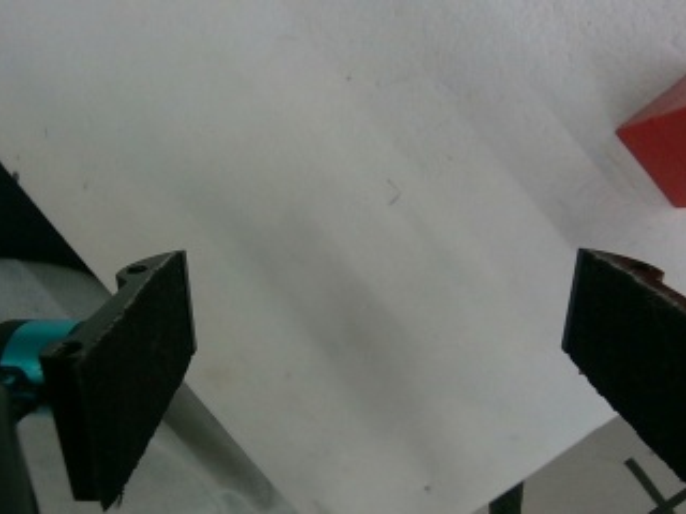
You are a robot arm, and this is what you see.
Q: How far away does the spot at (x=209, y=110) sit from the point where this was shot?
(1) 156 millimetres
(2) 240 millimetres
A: 1
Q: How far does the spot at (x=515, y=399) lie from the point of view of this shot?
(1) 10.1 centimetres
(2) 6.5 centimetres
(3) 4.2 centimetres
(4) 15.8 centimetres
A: 4
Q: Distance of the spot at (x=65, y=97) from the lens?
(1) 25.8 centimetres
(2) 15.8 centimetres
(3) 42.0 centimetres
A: 2
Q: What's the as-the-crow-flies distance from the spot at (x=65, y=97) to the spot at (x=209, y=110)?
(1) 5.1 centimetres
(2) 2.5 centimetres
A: 1
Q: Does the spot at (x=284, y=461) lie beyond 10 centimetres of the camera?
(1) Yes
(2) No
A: 1
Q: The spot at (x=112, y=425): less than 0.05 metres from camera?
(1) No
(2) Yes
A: 1
